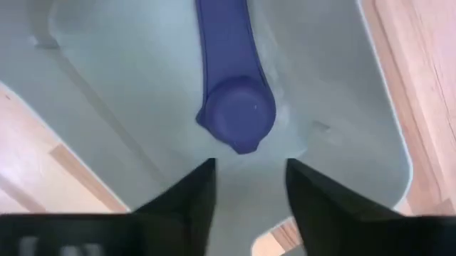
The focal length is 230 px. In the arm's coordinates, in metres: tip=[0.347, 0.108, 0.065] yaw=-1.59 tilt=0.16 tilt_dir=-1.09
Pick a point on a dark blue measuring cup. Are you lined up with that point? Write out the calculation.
Dark blue measuring cup: pixel (236, 116)
Spot straight below the gripper: (235, 135)
Offset right in the picture ≈ 0.002 m
Offset up in the picture ≈ 0.012 m
Picture right, in the arm's axes = (cos(yaw), sin(yaw)) = (cos(-1.59), sin(-1.59)) = (-0.019, -1.000)
Picture up, in the arm's axes = (-sin(yaw), cos(yaw)) = (1.000, -0.019)
Move = offset right · picture right + offset up · picture up = 0.002 · (-0.019, -1.000) + 0.012 · (1.000, -0.019) = (0.012, -0.002) m
Goal = tip + move = (0.347, 0.108) + (0.012, -0.002) = (0.359, 0.106) m
Length of the move = √(0.012² + (-0.002)²) = 0.012 m
Lined up (within 0.02 m)? 0.012 < 0.02, so yes
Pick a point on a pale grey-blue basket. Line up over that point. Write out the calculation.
Pale grey-blue basket: pixel (128, 84)
Spot straight below the gripper: (235, 135)
Offset right in the picture ≈ -0.071 m
Offset up in the picture ≈ 0.034 m
Picture right, in the arm's axes = (cos(yaw), sin(yaw)) = (cos(-1.59), sin(-1.59)) = (-0.019, -1.000)
Picture up, in the arm's axes = (-sin(yaw), cos(yaw)) = (1.000, -0.019)
Move = offset right · picture right + offset up · picture up = -0.071 · (-0.019, -1.000) + 0.034 · (1.000, -0.019) = (0.035, 0.070) m
Goal = tip + move = (0.347, 0.108) + (0.035, 0.070) = (0.382, 0.178) m
Length of the move = √(0.035² + 0.070²) = 0.078 m
Lined up already (within 0.02 m)? 0.078 ≥ 0.02, so no
